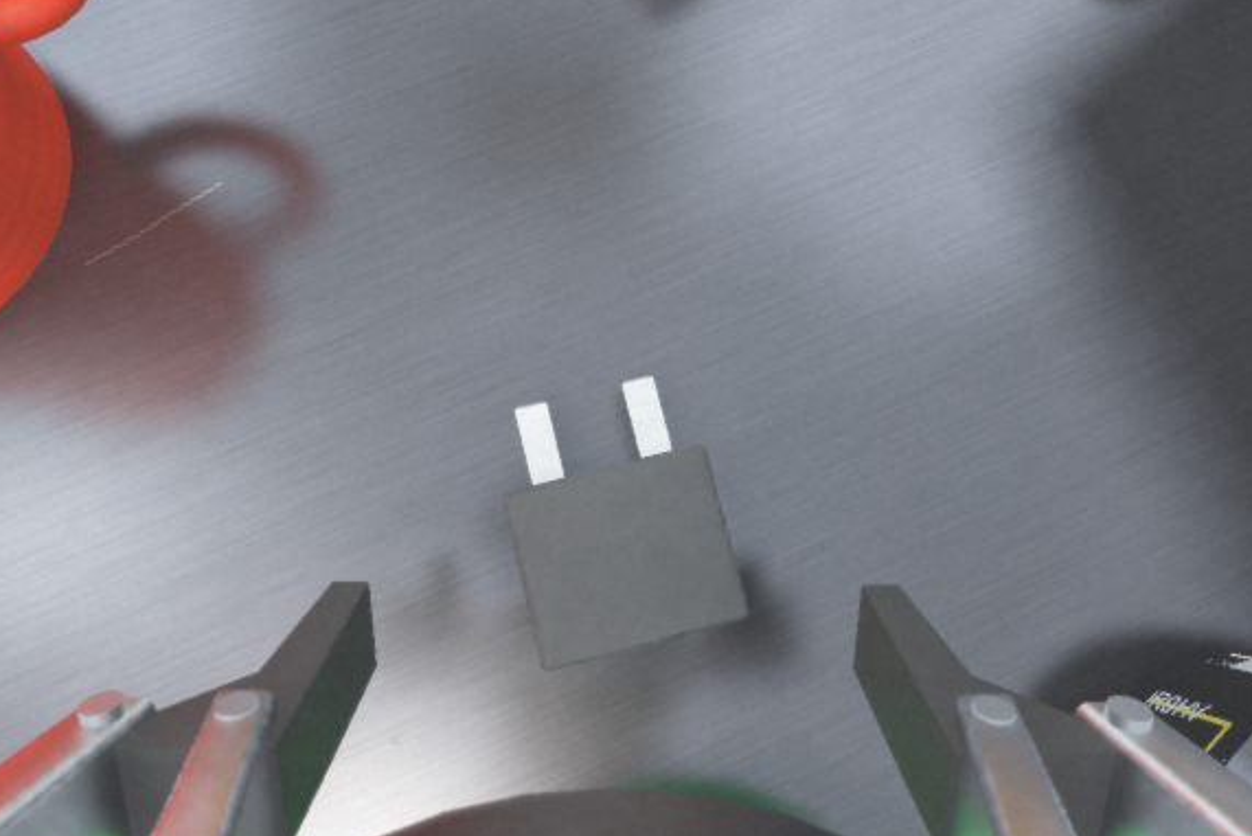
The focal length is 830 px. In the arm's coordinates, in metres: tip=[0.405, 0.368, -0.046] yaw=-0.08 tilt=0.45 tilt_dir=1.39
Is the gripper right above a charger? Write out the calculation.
Charger: at (621, 543)
Going straight down, the gripper lands at: (607, 607)
Error right in the picture ≈ 0.002 m
Error up in the picture ≈ 0.012 m
Picture right, in the arm's axes = (cos(yaw), sin(yaw)) = (cos(-0.08), sin(-0.08)) = (0.997, -0.080)
Picture up, in the arm's axes = (-sin(yaw), cos(yaw)) = (0.080, 0.997)
Move = error right · picture right + error up · picture up = 0.002 · (0.997, -0.080) + 0.012 · (0.080, 0.997) = (0.003, 0.012) m
New position = tip + move = (0.405, 0.368) + (0.003, 0.012) = (0.408, 0.380) m
Length of the move = √(0.003² + 0.012²) = 0.012 m
Lined up (within 0.02 m)? 0.012 < 0.02, so yes
